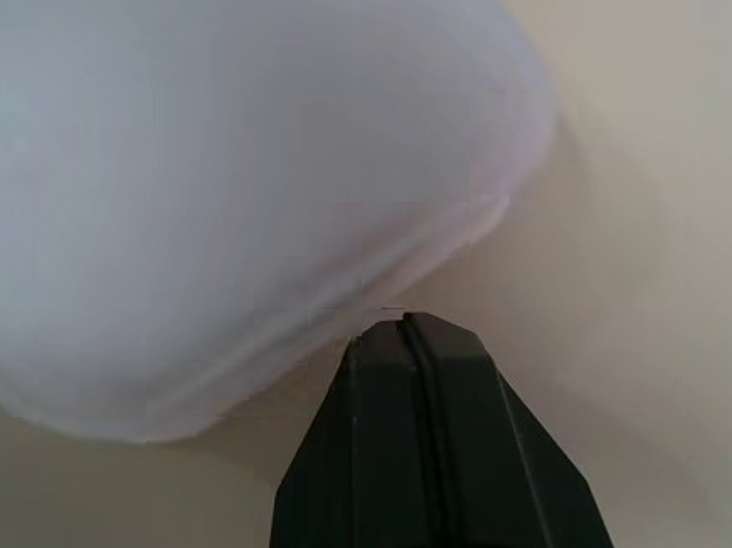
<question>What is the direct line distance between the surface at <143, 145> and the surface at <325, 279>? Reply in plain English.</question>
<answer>The distance separating the surface at <143, 145> and the surface at <325, 279> is roughly 3.0 cm.</answer>
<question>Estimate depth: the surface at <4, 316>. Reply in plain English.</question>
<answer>In camera coordinates, the surface at <4, 316> has a depth of 8.3 cm.</answer>
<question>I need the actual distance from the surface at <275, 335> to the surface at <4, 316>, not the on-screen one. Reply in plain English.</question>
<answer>The real-world distance between the surface at <275, 335> and the surface at <4, 316> is approximately 3.5 cm.</answer>
